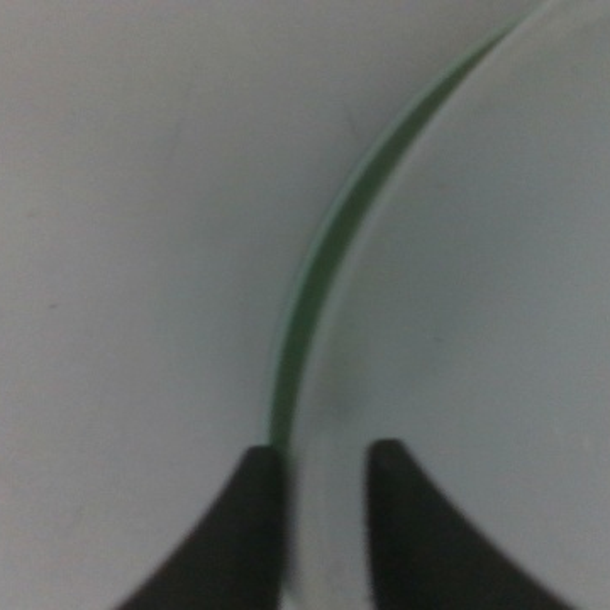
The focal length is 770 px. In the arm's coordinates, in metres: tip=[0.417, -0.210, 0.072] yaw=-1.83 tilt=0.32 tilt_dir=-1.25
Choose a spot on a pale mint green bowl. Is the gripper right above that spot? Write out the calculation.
Pale mint green bowl: pixel (312, 290)
Spot straight below the gripper: (265, 414)
Offset right in the picture ≈ 0.011 m
Offset up in the picture ≈ 0.027 m
Picture right, in the arm's axes = (cos(yaw), sin(yaw)) = (cos(-1.83), sin(-1.83)) = (-0.256, -0.967)
Picture up, in the arm's axes = (-sin(yaw), cos(yaw)) = (0.967, -0.256)
Move = offset right · picture right + offset up · picture up = 0.011 · (-0.256, -0.967) + 0.027 · (0.967, -0.256) = (0.023, -0.018) m
New position = tip + move = (0.417, -0.210) + (0.023, -0.018) = (0.440, -0.228) m
Distance to move = √(0.023² + (-0.018)²) = 0.029 m
Lined up (within 0.02 m)? 0.029 ≥ 0.02, so no
